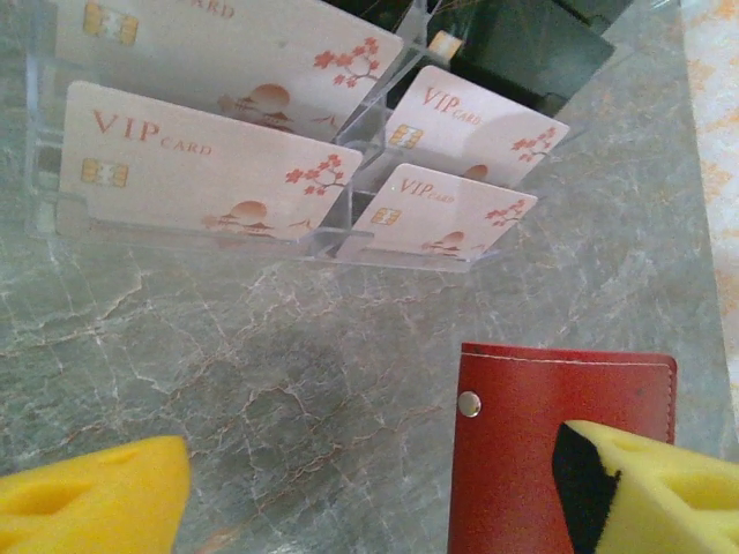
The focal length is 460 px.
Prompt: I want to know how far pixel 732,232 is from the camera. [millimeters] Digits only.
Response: 556

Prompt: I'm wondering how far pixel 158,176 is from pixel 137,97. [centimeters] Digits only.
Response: 3

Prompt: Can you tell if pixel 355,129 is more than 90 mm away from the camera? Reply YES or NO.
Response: YES.

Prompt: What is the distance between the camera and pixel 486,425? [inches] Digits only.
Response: 5

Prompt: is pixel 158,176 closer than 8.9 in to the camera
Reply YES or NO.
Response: YES.

